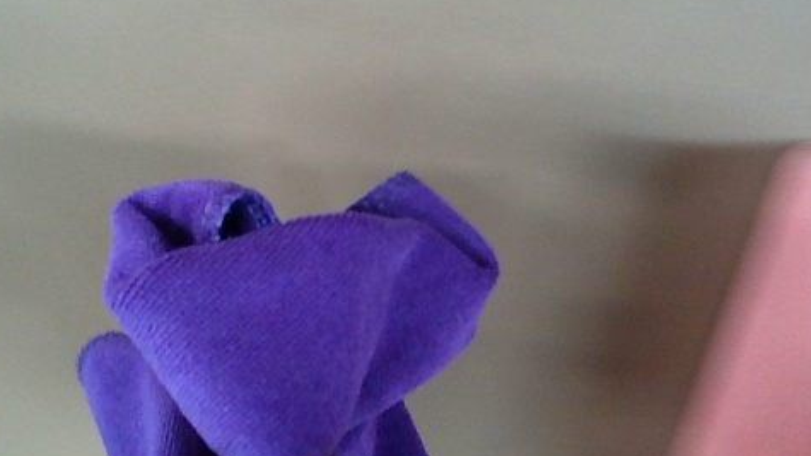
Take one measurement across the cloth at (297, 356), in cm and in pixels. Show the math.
Real size: about 10.6 cm
Edges: (81, 355), (453, 358)
Size in the image = sqrt((453 - 81)^2 + (358 - 355)^2) = 372 px
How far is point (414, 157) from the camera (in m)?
0.28
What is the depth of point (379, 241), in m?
0.16
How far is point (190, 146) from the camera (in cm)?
27.5
